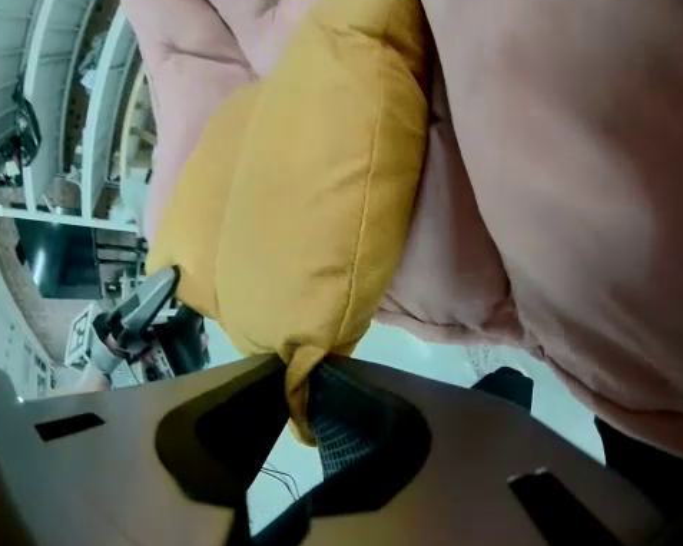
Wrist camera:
Operator: Which of the spot at (169, 161) and the spot at (136, 248) is the camera farther from?
Robot: the spot at (136, 248)
Operator: the depth at the spot at (182, 101)?
Robot: 26.1 centimeters
Operator: Guess how far the spot at (103, 260) is from the lens.
Robot: 140.2 centimeters
Operator: The spot at (151, 208) is how far from the camera?
Robot: 28.8 centimeters
Operator: How far is the spot at (255, 76) from where the picture was taken?
Robot: 30.7 centimeters
Operator: Work out how far the spot at (158, 181) is from the camera's viewpoint.
Robot: 28.2 centimeters
